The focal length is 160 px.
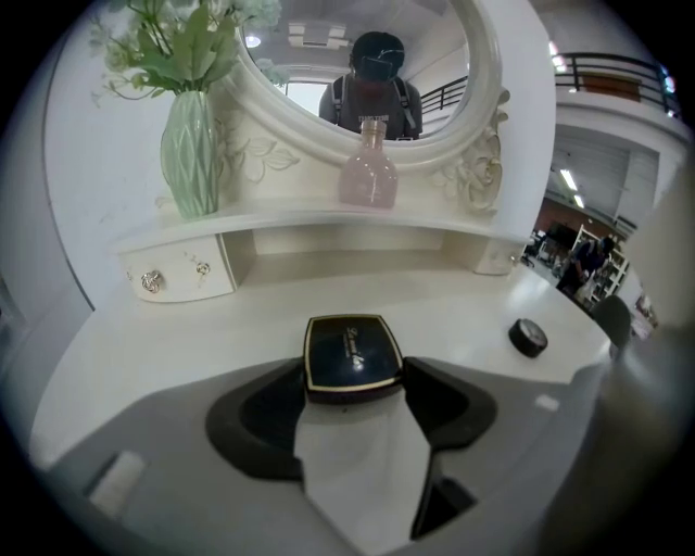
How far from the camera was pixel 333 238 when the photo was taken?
0.280 m

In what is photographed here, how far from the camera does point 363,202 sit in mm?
185

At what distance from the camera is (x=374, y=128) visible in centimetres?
15.5

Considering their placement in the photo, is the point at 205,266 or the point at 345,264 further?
the point at 345,264

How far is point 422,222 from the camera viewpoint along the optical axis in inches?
7.01

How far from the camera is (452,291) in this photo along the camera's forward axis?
0.217 meters

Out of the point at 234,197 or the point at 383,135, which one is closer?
the point at 383,135

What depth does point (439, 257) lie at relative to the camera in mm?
313

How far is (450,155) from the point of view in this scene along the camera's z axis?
228mm

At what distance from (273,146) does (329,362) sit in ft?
0.884

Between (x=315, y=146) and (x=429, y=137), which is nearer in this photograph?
(x=315, y=146)

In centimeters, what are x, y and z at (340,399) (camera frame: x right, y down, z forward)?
(-0.6, 7.1, 8.4)

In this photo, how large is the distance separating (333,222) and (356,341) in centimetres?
10.8

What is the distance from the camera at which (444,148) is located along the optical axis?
0.715 ft

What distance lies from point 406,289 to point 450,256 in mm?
191

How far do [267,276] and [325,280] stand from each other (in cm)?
8.0

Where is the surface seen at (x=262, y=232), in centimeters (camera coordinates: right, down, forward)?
(-14.3, -7.5, 24.1)
